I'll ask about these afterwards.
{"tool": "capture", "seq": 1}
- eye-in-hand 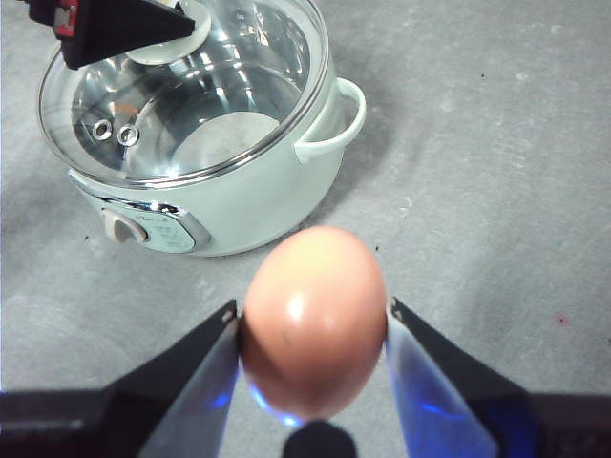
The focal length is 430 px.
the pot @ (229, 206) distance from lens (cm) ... 33
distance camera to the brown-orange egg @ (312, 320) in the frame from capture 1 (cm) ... 11
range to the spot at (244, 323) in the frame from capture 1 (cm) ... 12
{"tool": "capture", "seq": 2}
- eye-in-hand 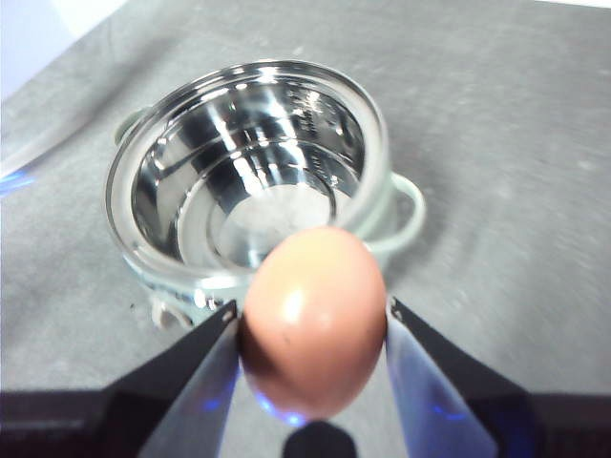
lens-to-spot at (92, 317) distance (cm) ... 46
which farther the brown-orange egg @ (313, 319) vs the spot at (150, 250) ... spot at (150, 250)
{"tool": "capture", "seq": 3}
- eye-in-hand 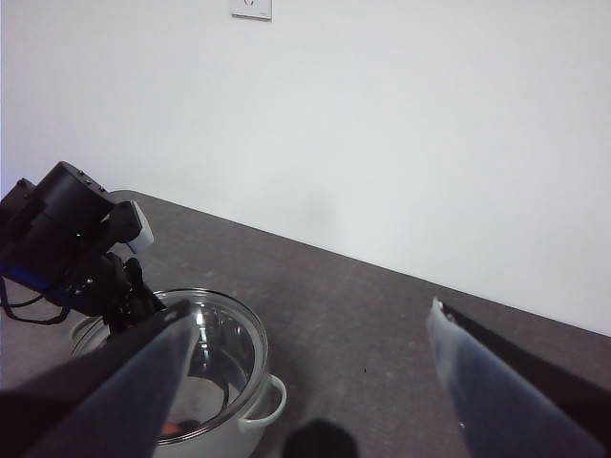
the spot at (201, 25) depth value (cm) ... 82
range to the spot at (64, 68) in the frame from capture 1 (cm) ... 38
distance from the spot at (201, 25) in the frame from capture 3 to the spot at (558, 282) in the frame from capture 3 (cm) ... 83
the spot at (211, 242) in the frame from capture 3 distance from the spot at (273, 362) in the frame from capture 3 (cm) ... 36
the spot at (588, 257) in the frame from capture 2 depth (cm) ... 39
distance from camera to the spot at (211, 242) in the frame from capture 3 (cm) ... 97
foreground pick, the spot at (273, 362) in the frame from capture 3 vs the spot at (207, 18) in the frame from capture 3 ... spot at (273, 362) in the frame from capture 3
